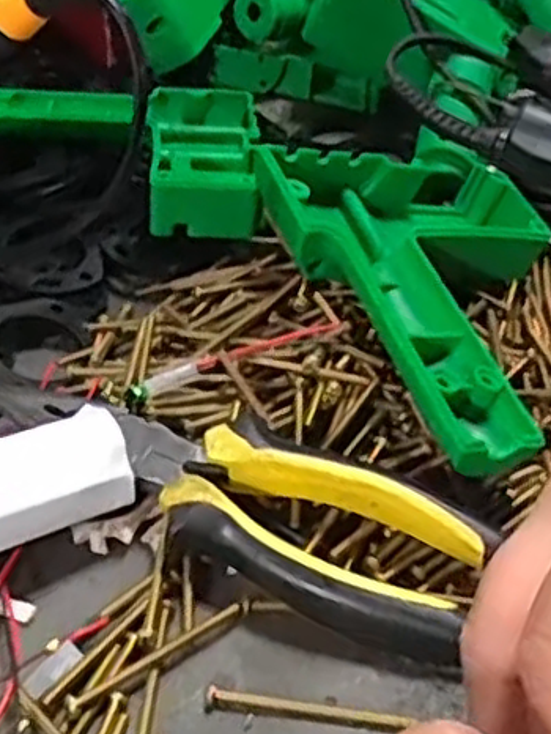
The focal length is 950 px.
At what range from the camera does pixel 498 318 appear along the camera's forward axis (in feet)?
1.263

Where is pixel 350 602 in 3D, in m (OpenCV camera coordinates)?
(0.021, 0.066, 0.269)

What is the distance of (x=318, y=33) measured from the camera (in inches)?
20.12

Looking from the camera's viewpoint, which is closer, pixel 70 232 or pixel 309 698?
pixel 309 698

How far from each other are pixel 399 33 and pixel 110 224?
0.185 meters

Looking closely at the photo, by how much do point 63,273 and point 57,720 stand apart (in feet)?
0.663

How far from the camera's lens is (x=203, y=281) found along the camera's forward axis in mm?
395

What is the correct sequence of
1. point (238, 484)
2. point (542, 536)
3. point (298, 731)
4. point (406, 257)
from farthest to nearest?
point (406, 257) > point (238, 484) > point (298, 731) > point (542, 536)

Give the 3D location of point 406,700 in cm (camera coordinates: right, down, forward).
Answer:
(3.6, 9.1, 26.4)

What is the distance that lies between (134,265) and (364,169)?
10.5 cm

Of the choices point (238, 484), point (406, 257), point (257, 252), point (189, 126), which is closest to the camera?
point (238, 484)

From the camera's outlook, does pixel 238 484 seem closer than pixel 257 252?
Yes

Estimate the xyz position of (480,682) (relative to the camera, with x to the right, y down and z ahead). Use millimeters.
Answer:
(38, 59, 181)

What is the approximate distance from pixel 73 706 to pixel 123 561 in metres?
0.057

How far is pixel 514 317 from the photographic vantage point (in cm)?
38.7

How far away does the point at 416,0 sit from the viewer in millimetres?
502

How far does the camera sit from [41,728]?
25.2cm

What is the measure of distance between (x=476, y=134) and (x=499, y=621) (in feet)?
0.981

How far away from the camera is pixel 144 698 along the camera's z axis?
0.265 meters

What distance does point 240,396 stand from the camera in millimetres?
329

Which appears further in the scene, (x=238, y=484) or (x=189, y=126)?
(x=189, y=126)

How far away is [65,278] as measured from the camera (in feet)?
1.314

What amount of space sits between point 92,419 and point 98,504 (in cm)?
2.6
